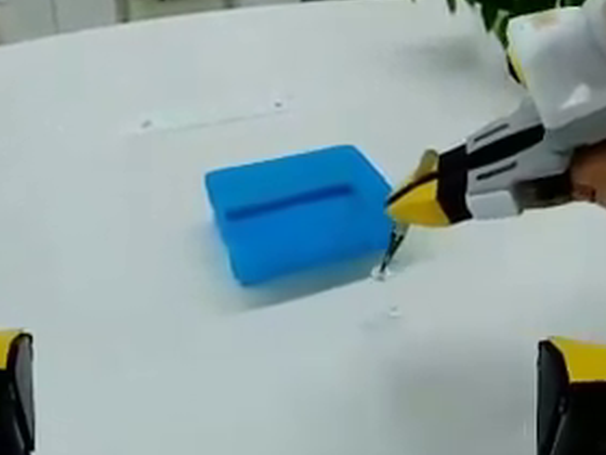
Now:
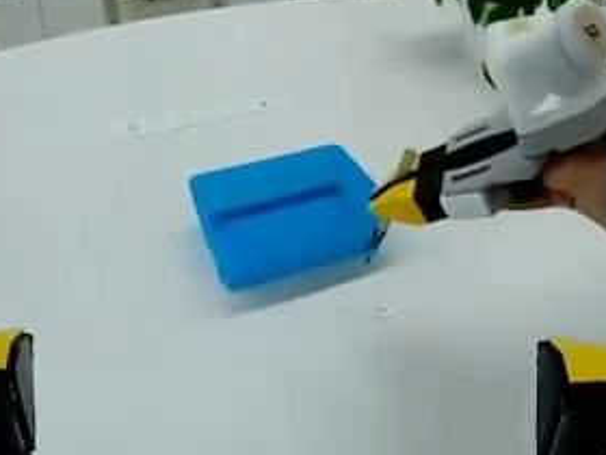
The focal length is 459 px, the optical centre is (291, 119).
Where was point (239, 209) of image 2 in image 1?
[253, 206]
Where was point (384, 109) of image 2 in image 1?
[396, 113]
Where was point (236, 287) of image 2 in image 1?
[249, 283]
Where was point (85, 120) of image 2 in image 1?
[98, 115]
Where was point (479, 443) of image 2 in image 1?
[487, 443]
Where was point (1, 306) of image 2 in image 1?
[9, 297]
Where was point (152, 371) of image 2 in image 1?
[162, 365]
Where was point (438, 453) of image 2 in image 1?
[447, 453]
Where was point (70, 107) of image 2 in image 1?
[82, 102]
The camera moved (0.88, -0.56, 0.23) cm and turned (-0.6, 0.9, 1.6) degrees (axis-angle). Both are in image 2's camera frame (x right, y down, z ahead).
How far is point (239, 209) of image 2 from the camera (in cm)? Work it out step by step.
Match in image 1: (253, 206)
Lens distortion: small
Without the rotation = (253, 206) rotated by (0.6, -0.9, -1.6) degrees = (248, 202)
Disparity in x = 248 - 239 = 9 px, too small to triangulate
Depth by eye: about 47.1 cm
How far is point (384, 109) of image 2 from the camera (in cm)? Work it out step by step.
Match in image 1: (396, 113)
Lens distortion: small
Without the rotation = (396, 113) rotated by (0.6, -0.9, -1.6) degrees = (388, 105)
Disparity in x = 388 - 384 = 4 px, too small to triangulate
Depth by eye: about 67.0 cm
